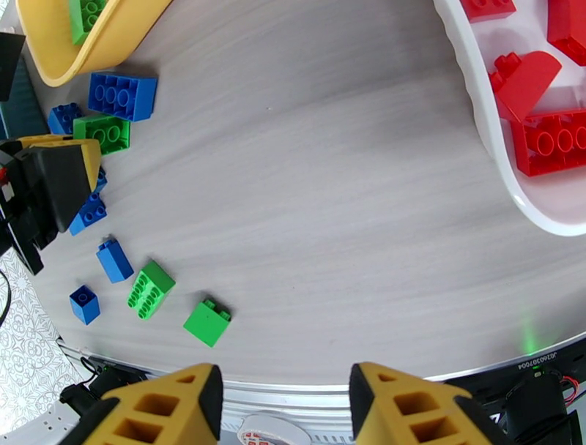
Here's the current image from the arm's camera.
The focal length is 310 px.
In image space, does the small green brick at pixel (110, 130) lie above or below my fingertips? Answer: above
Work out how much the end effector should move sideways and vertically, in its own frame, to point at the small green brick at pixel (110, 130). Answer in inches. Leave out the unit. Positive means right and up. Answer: (-5.7, 2.3)
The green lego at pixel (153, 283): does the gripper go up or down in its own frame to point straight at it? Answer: down
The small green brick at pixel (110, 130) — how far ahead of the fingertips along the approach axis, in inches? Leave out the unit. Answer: 6.3
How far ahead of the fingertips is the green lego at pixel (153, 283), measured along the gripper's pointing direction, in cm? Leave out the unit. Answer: 14.3
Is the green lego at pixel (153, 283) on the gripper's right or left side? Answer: left
